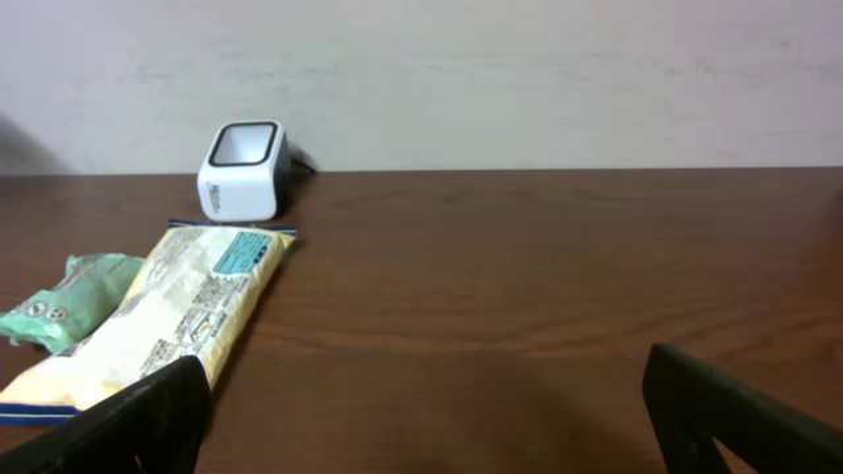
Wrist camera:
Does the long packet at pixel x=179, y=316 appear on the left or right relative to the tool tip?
Left

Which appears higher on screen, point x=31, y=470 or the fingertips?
The fingertips

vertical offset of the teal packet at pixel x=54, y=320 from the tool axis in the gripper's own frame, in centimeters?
12.0 centimeters down

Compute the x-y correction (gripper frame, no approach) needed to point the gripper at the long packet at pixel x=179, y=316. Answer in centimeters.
18.0 centimeters left / 11.7 centimeters down

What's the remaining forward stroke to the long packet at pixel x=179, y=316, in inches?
7.5 inches

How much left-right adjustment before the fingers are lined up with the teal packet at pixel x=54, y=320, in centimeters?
27.5 centimeters left

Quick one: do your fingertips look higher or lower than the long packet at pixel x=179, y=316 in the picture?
Lower

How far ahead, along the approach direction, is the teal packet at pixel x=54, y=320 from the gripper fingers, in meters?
0.190 meters

